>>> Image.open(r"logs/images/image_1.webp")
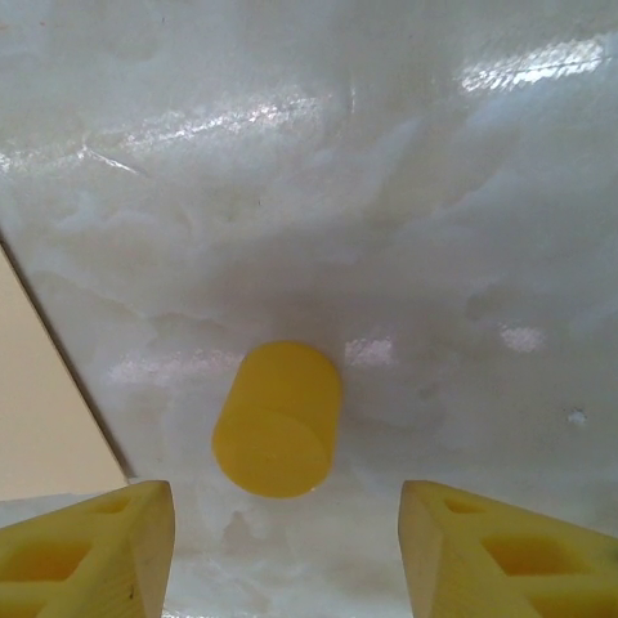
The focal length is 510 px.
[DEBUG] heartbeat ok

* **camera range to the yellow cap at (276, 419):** 9.8 cm
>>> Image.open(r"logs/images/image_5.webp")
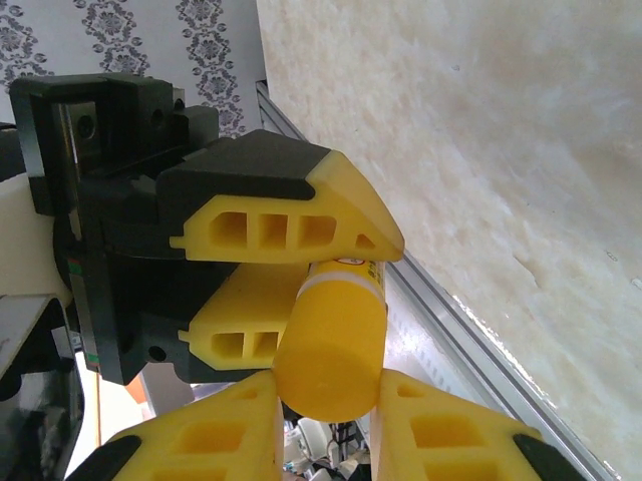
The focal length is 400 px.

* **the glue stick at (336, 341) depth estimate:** 8.3 cm
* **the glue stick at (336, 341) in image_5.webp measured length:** 4.1 cm
